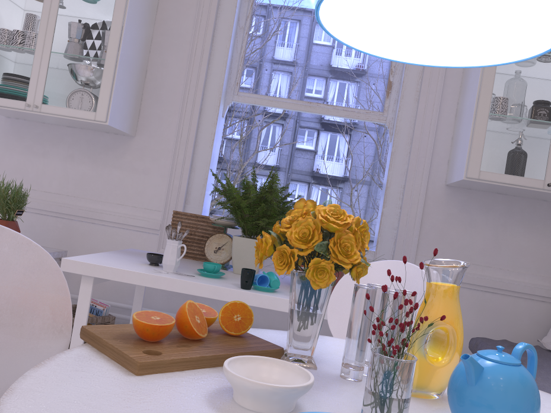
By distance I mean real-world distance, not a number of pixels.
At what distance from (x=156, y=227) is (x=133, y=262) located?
0.78 meters

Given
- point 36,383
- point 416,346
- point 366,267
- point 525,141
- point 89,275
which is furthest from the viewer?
point 525,141

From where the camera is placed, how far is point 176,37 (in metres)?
3.08

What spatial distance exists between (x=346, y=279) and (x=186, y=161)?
5.14 feet

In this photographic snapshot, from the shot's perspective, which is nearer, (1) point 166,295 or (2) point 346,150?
(1) point 166,295

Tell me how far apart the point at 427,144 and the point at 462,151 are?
322 millimetres

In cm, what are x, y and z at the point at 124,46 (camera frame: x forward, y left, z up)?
(275, 79, 84)

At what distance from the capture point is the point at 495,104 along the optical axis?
2513 millimetres

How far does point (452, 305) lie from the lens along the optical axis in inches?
39.7

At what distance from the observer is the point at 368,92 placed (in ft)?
10.2

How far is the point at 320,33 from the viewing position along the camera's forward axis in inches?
124

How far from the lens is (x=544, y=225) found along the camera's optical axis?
112 inches

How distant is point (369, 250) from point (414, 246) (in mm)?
252

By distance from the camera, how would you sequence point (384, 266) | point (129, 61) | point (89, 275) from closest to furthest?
point (384, 266), point (89, 275), point (129, 61)

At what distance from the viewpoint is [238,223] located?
2458 mm

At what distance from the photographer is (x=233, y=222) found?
2.55 metres

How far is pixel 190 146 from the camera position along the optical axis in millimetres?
3056

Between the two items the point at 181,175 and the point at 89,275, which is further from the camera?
the point at 181,175

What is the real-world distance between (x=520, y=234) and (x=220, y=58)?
1.96m

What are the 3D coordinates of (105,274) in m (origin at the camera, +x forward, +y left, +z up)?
(2.03, 0.66, -0.26)

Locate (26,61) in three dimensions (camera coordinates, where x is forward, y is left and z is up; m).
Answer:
(2.75, 1.30, 0.76)

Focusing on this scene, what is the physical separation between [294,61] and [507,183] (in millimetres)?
1416
